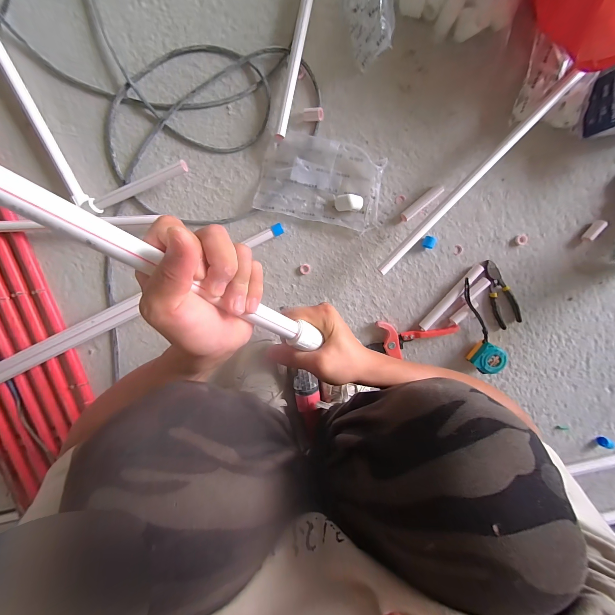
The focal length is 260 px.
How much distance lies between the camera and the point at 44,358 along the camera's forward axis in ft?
1.857

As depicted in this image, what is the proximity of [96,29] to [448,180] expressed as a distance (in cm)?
71.6

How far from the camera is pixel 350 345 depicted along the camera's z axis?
29.6 centimetres

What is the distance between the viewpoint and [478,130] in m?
0.517

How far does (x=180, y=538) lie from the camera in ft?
0.425

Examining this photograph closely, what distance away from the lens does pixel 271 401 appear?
520 millimetres

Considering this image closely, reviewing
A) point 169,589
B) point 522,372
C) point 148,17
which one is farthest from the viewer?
point 522,372

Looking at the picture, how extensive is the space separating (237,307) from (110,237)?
96 mm

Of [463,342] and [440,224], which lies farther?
[463,342]

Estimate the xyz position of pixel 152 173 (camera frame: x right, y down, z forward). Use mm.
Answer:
(-309, -267, 520)

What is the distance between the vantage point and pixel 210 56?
0.483 metres

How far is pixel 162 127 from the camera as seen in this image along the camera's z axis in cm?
50.0

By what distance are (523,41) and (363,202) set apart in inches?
15.03

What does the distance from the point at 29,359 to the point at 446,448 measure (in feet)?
2.628

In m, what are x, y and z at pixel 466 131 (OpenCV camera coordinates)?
(0.318, -0.351, 0.521)

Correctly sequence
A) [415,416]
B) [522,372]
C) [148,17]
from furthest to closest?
[522,372] > [148,17] > [415,416]

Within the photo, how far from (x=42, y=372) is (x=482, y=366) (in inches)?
38.34

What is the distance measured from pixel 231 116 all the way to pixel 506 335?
75.3 cm

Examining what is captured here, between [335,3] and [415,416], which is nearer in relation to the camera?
[415,416]

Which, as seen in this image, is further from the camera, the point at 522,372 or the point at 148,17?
the point at 522,372

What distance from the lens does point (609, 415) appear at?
65.7 centimetres

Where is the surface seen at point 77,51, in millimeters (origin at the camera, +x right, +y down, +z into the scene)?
(-422, -471, 480)

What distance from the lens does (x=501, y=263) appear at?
0.573 metres
